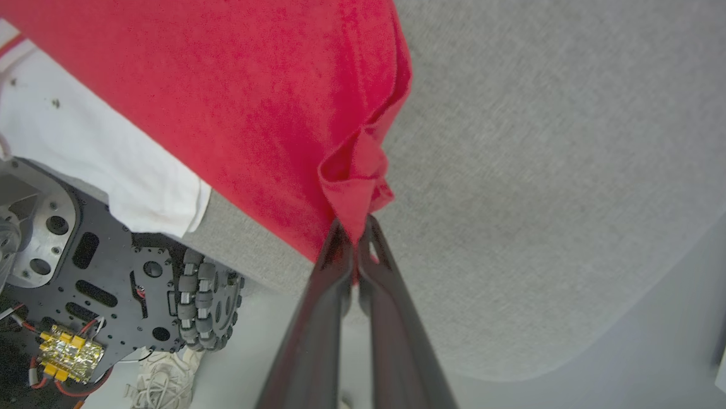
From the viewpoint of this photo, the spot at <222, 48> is 13.5cm away.
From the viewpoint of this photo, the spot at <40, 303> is 39.6cm away.
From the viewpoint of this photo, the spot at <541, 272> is 20.6cm away.
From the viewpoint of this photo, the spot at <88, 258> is 39.6cm away.
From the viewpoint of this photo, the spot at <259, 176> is 15.2cm away.
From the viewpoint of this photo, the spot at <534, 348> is 23.1cm away.
